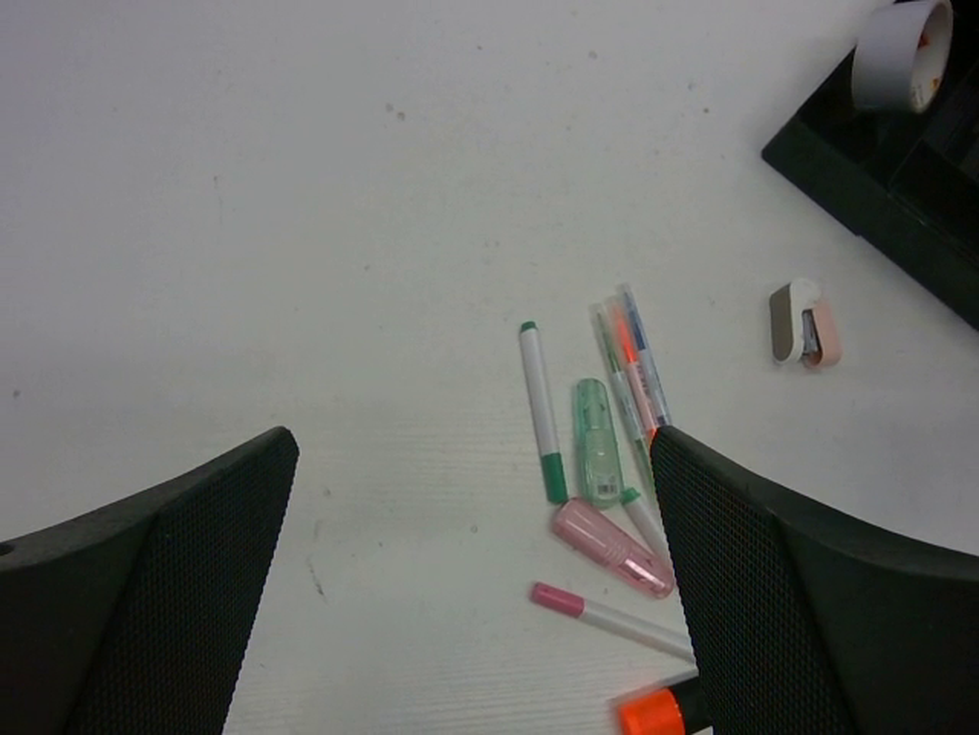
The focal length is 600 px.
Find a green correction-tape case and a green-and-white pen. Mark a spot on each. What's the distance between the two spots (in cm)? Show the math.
Green correction-tape case: at (597, 441), depth ≈ 38.7 cm
Green-and-white pen: at (540, 411), depth ≈ 39.5 cm
Difference across the image ≈ 4.1 cm
Depth difference = 39.5 - 38.7 = 0.8 cm
Total distance = √(difference across the image² + depth difference²) = √(4.1² + 0.8²) = 4.2 cm
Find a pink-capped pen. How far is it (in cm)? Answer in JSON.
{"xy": [612, 616], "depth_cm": 36.0}
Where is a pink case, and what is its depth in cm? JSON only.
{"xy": [612, 547], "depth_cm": 36.8}
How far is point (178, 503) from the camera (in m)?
0.10
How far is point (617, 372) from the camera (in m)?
0.41
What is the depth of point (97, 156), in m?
0.40
